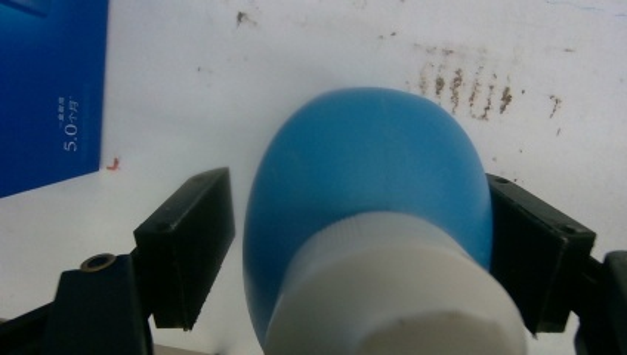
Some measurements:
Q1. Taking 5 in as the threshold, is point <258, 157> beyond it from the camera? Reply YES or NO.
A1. YES

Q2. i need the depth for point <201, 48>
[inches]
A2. 8.1 in

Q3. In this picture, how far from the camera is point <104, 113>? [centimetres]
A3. 21.7 cm

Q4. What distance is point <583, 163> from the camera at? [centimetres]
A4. 21.7 cm

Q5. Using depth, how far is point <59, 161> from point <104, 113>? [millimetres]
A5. 46 mm

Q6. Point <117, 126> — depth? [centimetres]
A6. 21.9 cm

